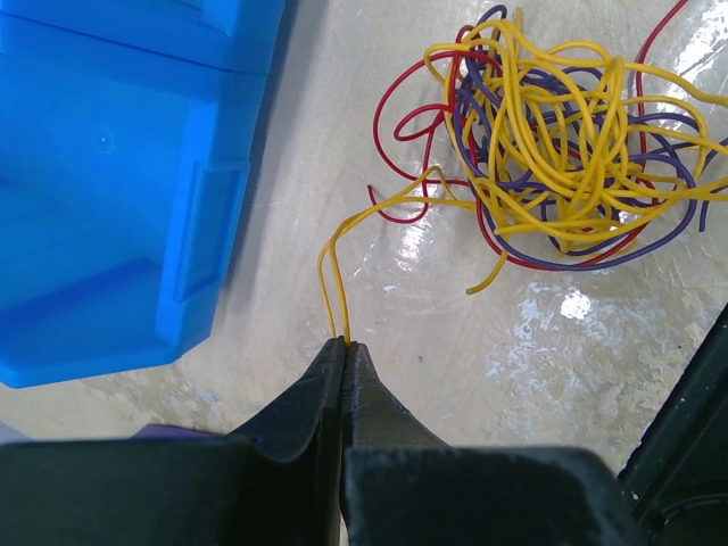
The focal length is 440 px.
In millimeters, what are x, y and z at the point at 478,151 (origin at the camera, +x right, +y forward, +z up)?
(46, 190, 54)

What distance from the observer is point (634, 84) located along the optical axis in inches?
6.69

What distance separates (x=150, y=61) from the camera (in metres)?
0.154

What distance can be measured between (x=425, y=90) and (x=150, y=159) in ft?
0.553

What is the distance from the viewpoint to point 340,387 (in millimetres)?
102

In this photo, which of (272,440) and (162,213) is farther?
(162,213)

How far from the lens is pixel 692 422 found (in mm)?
203

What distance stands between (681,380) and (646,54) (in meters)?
0.142

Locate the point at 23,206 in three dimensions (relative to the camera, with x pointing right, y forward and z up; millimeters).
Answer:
(-229, 288, 46)

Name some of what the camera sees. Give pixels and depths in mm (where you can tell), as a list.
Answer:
- blue three-compartment bin (115, 171): 273 mm
- yellow wire (340, 284)

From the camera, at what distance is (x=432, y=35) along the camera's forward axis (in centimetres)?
19.0

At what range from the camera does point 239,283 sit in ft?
0.896

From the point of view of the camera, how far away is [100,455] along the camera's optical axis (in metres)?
0.033

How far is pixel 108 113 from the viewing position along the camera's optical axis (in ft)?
0.856

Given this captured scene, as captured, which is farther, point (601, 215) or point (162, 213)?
point (162, 213)

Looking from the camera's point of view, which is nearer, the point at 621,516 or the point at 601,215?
the point at 621,516

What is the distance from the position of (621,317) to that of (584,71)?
10.8 cm

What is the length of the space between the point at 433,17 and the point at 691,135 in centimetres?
11.3
